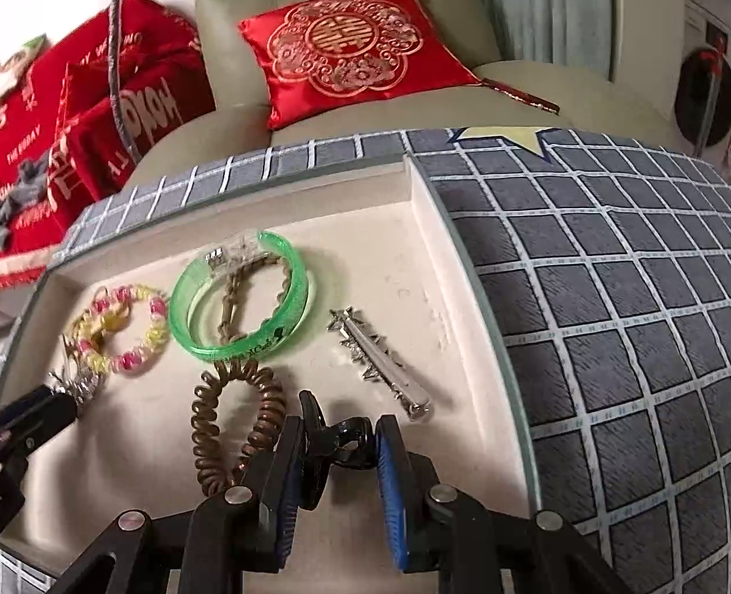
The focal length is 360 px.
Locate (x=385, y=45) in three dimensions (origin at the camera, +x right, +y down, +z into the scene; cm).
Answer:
(4.9, -49.8, 57.2)

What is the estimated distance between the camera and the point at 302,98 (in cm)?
58.2

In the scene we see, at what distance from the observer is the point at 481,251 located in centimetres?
18.5

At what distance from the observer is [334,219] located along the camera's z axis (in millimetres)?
213

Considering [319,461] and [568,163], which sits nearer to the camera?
[319,461]

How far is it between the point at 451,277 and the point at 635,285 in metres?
0.114

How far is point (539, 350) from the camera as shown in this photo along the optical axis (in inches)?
5.67

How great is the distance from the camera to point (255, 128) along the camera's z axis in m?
0.601

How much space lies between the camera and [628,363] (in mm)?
132

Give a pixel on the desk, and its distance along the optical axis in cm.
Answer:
[635, 319], 14.5 cm

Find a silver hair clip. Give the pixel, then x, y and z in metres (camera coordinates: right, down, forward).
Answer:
[381, 363], at (0.007, 0.027, 0.142)

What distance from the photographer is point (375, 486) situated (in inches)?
4.58

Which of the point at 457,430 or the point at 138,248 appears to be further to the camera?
the point at 138,248

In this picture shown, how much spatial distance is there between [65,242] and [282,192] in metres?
0.293

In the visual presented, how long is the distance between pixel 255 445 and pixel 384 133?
10.36 inches

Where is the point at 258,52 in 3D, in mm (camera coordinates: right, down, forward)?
(-221, -554, 628)

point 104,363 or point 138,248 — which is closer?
point 104,363

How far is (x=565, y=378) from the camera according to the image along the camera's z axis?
0.134m

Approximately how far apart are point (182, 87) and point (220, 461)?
1186 millimetres
